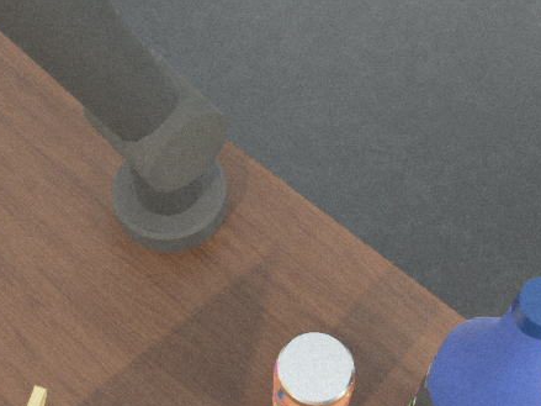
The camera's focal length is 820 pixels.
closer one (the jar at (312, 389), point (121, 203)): jar at (312, 389)
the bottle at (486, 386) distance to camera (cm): 51
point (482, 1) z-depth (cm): 200
